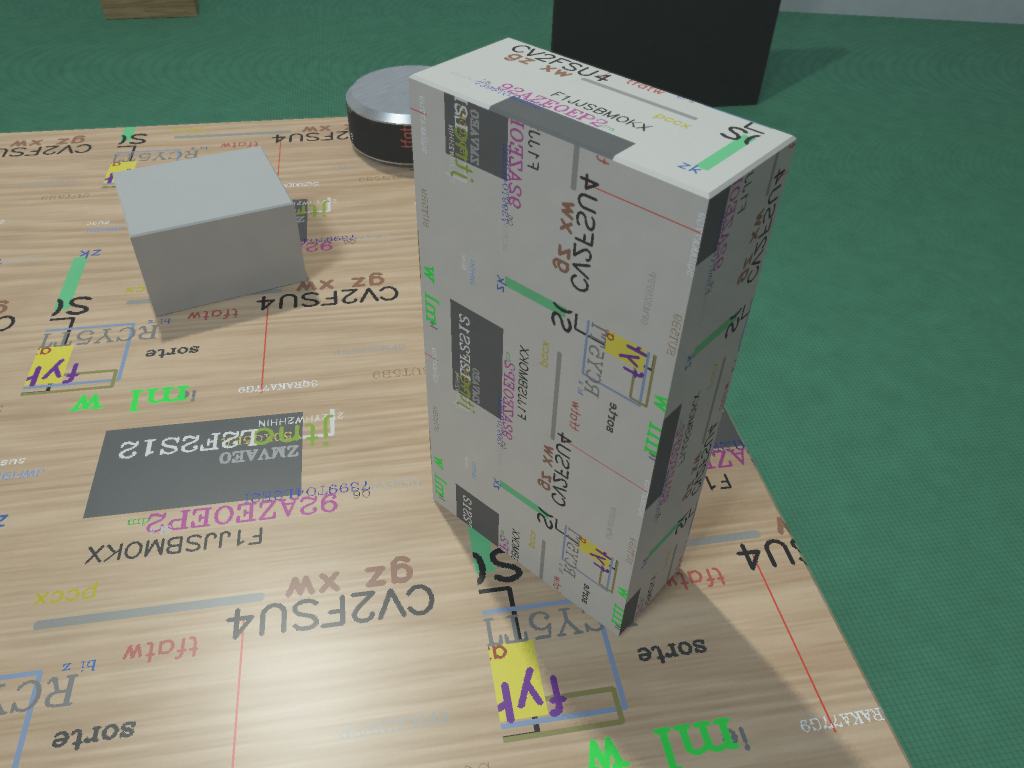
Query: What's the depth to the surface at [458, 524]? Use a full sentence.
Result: From the lens, the surface at [458, 524] is about 31.6 cm away.
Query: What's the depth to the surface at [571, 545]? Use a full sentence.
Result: From the lens, the surface at [571, 545] is about 27.2 cm away.
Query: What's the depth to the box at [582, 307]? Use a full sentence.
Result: From the lens, the box at [582, 307] is about 21.2 cm away.
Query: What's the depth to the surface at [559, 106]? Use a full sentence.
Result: From the lens, the surface at [559, 106] is about 20.0 cm away.
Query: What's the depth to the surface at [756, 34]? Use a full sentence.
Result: From the lens, the surface at [756, 34] is about 257.2 cm away.
